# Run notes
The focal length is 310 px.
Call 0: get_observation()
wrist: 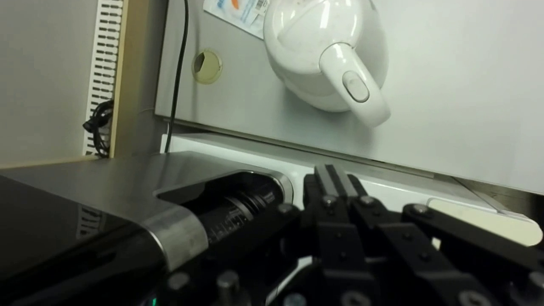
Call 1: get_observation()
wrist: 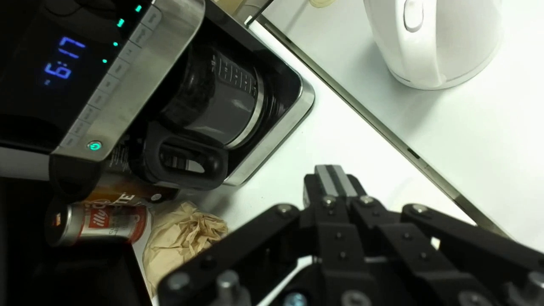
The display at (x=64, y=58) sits 0.222 m from the camera.
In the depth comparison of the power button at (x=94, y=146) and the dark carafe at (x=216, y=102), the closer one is the power button.
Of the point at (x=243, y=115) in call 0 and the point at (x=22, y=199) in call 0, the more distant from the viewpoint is the point at (x=243, y=115) in call 0.
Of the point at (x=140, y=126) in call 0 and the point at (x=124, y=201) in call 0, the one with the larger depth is the point at (x=140, y=126) in call 0.
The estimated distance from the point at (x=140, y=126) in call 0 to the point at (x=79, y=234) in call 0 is 0.513 m.
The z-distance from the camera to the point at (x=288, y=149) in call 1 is 0.485 m.
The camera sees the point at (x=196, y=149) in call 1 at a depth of 0.413 m.
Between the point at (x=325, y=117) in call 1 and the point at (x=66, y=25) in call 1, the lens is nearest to the point at (x=66, y=25) in call 1.
